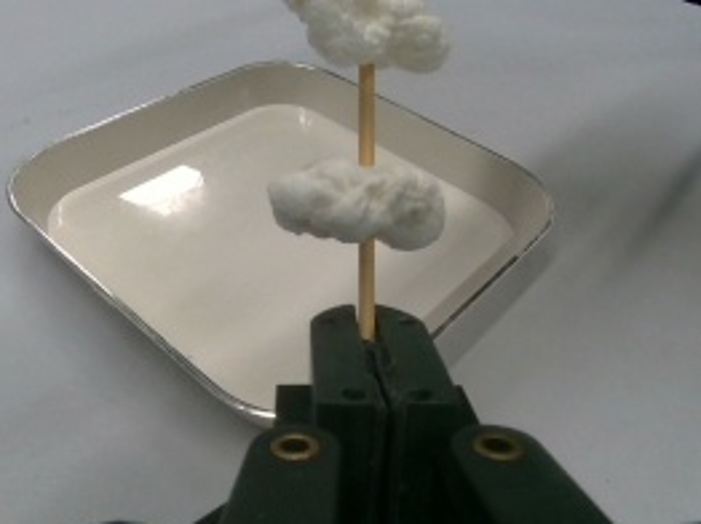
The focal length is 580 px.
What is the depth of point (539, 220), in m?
0.21
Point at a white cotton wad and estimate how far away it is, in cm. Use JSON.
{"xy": [343, 201], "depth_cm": 9.3}
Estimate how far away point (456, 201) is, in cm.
23.0
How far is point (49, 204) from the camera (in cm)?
20.7
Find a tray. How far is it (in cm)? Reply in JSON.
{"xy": [137, 193], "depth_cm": 21.9}
